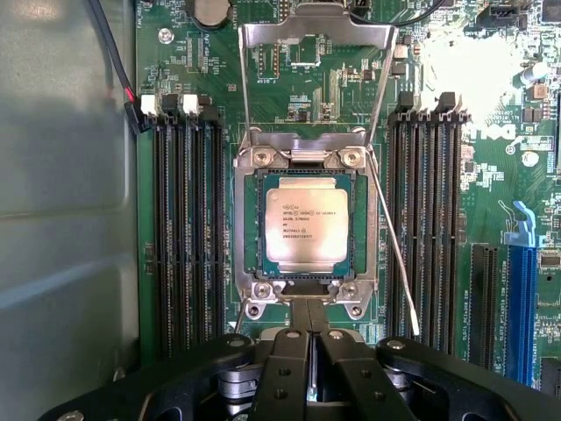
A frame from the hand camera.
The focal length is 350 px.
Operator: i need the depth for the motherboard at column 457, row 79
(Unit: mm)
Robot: about 184 mm
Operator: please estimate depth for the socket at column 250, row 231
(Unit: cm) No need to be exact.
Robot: about 19 cm
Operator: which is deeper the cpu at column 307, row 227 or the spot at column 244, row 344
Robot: the cpu at column 307, row 227
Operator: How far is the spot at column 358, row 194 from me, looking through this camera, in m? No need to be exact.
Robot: about 0.18 m
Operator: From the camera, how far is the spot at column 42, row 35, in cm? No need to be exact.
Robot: about 12 cm
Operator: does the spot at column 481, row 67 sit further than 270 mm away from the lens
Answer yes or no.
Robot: no
